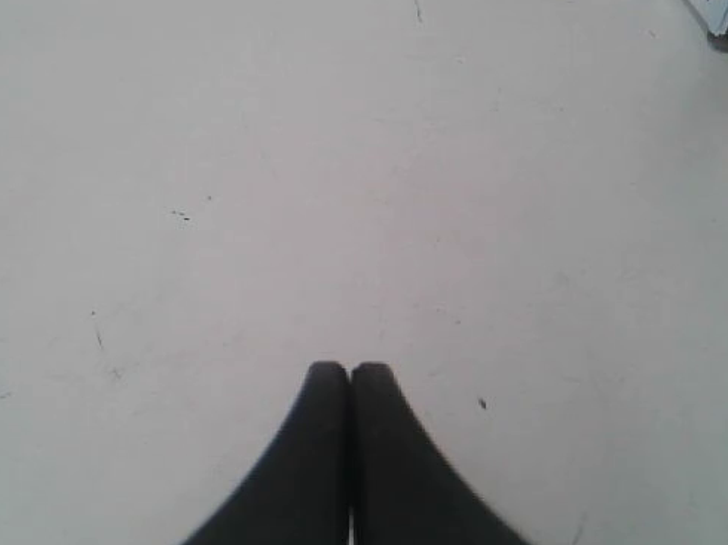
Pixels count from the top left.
Operator: Would you say the surface at (118, 468) is behind the surface at (495, 309), depth-wise, from the camera's view? Yes or no?
Robot: no
Operator: The surface at (196, 131) is less than 600 mm from camera, true? Yes or no?
Robot: yes
Operator: Give me the depth of the surface at (75, 493). (Unit: millimetres)
Robot: 232 mm
Operator: I need to know: is the surface at (0, 28) over 610 mm from the camera? Yes or no?
Robot: no
Operator: How far away from the viewer does the surface at (373, 89) sit? (Unit: millimetres)
Robot: 414 mm
Operator: depth from camera for the surface at (17, 426)
(Unit: millimetres)
Robot: 246 mm
Operator: Not the pixel distance, the real one: how far is the surface at (373, 89) from the surface at (17, 426)? (Unit: millimetres)
Robot: 259 mm
